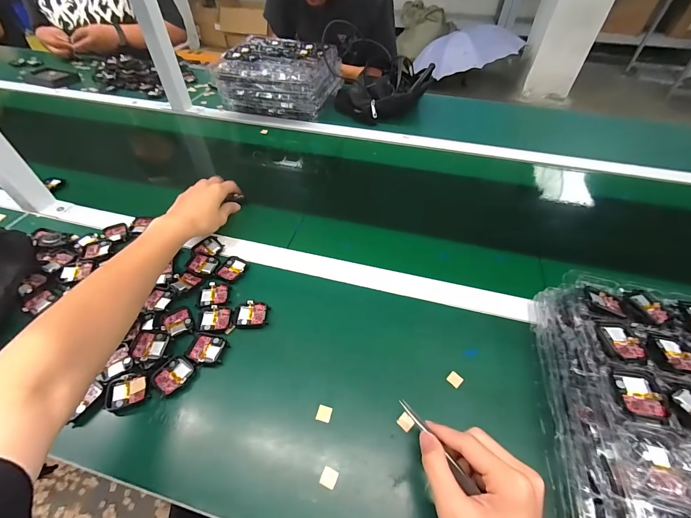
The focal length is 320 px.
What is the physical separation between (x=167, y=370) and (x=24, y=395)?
5.75 inches

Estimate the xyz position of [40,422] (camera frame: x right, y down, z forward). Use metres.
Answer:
(-0.236, 0.127, 0.245)

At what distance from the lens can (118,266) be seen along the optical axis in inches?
13.73

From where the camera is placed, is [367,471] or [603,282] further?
[603,282]

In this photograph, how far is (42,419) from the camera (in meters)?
0.25

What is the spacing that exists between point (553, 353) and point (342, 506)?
0.932 feet

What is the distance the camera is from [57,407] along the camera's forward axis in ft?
0.86

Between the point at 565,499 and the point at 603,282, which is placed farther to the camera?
the point at 603,282

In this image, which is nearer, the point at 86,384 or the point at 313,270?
the point at 86,384

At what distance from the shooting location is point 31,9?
3.729 feet

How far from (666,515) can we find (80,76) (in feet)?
5.10

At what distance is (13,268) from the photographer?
43.8 centimetres

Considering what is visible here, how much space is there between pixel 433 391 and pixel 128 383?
36.1cm

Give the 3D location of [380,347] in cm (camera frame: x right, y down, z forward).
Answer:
(4.6, 11.5, 41.1)

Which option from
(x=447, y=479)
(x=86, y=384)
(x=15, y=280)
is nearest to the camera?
(x=447, y=479)

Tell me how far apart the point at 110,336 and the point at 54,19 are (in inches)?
58.07

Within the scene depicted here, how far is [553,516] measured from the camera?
29.8cm

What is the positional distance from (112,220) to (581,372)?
79.1 cm

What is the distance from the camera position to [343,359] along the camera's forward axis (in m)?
0.40

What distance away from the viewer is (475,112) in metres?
2.08

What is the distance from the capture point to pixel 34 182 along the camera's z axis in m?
0.56

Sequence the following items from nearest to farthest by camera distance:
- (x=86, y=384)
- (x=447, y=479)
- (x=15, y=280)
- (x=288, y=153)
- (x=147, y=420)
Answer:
1. (x=447, y=479)
2. (x=86, y=384)
3. (x=147, y=420)
4. (x=15, y=280)
5. (x=288, y=153)

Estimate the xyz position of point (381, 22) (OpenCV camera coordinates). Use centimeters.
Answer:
(12.2, -79.6, 106.4)
